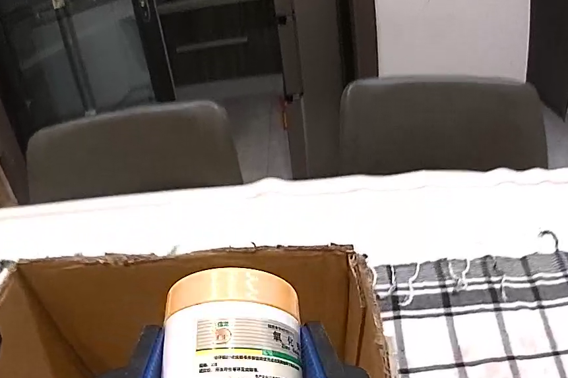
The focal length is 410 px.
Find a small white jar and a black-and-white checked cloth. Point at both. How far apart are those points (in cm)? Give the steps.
Small white jar: at (233, 330), depth ≈ 9.7 cm
Black-and-white checked cloth: at (567, 348), depth ≈ 27.2 cm
Difference across the image ≈ 32.6 cm
Depth difference = 27.2 - 9.7 = 17.5 cm
Distance = √(difference across the image² + depth difference²) = √(32.6² + 17.5²) = 37.0 cm
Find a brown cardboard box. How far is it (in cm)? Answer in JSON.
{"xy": [72, 318], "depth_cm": 28.9}
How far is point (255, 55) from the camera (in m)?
3.060
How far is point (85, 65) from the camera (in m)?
1.420
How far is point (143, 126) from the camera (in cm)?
59.7
